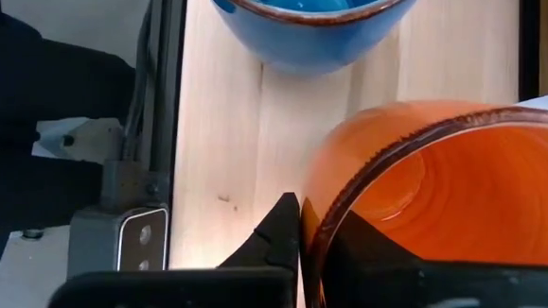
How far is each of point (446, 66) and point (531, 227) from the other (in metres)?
0.110

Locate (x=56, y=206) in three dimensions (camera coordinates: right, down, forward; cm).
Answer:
(-34.7, 8.4, 49.0)

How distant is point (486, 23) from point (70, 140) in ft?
3.799

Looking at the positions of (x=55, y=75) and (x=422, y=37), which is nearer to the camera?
(x=422, y=37)

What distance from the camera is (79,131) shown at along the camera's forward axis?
100.5cm

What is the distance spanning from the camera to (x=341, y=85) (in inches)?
7.35

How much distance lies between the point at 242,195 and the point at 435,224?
0.347ft

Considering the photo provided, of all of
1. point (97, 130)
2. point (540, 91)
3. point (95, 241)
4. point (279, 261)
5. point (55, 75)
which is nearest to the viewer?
point (279, 261)

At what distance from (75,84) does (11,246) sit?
89.2 centimetres

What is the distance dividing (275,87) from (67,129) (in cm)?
107.5

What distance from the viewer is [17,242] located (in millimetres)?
1035

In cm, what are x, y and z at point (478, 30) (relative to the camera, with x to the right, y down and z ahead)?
(12.3, -7.4, 18.2)

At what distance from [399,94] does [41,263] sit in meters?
1.264

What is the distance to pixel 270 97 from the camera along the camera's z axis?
18.9cm

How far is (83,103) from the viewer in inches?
20.11

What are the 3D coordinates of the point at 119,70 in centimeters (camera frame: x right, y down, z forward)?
(-27.9, -15.2, 55.7)

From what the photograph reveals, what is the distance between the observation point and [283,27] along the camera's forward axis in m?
0.092

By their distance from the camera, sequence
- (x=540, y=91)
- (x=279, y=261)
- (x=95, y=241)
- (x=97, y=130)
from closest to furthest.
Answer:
(x=279, y=261) → (x=95, y=241) → (x=540, y=91) → (x=97, y=130)

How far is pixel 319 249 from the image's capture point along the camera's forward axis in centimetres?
7.6

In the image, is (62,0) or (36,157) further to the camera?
(62,0)

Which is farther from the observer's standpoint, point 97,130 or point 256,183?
point 97,130

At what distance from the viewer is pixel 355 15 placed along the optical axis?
8.7 centimetres

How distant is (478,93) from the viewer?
0.181 m
